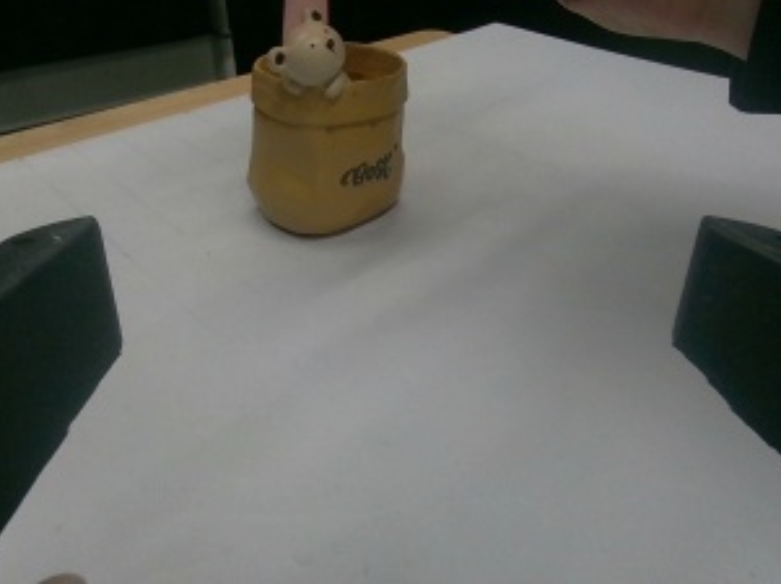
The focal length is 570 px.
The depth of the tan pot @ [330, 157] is 26.8 centimetres.
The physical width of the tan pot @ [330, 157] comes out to 7.3 centimetres.
